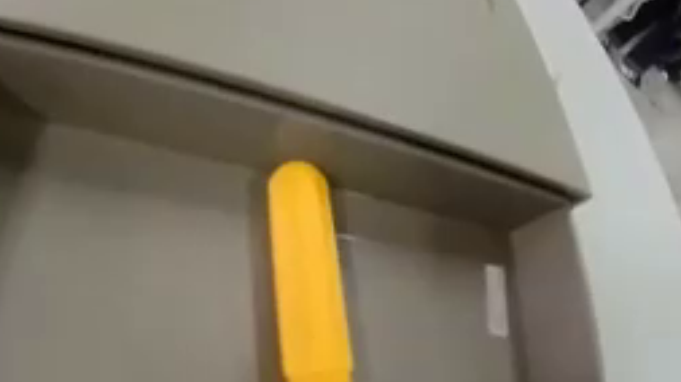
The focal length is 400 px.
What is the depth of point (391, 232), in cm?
15.3
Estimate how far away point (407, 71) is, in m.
0.134
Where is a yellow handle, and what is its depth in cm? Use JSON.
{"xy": [300, 216], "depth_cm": 12.9}
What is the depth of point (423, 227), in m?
0.161
